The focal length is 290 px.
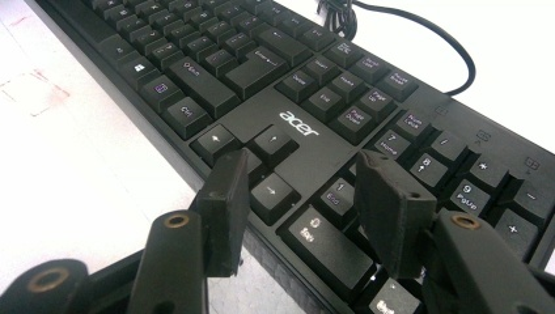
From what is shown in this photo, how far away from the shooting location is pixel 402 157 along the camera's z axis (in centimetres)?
13.2

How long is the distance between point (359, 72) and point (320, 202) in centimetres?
8.6

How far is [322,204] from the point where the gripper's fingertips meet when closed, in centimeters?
1.8

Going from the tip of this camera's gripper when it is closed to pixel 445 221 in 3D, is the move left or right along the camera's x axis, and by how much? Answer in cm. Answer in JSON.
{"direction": "right", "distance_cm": 3.0}

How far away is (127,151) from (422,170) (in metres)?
0.148

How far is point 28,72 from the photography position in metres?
0.188

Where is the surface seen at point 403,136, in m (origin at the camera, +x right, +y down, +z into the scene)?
(0.062, -0.010, 0.139)

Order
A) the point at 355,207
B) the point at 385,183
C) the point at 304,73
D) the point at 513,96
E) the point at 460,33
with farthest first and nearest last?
the point at 460,33
the point at 513,96
the point at 304,73
the point at 355,207
the point at 385,183

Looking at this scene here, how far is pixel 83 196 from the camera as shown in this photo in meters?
0.138

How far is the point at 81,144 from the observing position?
0.156 m

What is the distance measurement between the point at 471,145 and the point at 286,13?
14.1 centimetres

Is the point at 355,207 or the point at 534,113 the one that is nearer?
the point at 355,207

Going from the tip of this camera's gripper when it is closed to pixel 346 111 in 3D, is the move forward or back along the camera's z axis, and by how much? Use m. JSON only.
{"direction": "forward", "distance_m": 0.032}

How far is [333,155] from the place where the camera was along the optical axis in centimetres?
13.4

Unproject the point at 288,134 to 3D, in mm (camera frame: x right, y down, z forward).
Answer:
(6, -11, 141)

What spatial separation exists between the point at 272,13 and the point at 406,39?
0.106 m

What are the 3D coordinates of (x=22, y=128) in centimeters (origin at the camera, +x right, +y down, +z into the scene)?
(-14.4, -1.6, 16.1)

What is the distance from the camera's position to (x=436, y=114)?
0.148 m

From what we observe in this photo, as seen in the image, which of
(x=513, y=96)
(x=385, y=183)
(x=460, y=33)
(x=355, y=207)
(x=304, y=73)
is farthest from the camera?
(x=460, y=33)

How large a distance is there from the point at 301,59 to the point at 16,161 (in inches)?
6.48

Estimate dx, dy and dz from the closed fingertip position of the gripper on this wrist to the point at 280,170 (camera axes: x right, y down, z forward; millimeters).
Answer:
(-7, 0, 17)

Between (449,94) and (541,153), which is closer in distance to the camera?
(541,153)

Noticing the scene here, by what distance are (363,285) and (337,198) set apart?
0.112 feet

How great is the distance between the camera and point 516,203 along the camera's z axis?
0.117 m

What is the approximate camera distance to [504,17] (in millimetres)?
247

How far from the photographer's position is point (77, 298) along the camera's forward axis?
0.167ft

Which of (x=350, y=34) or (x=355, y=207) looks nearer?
(x=355, y=207)
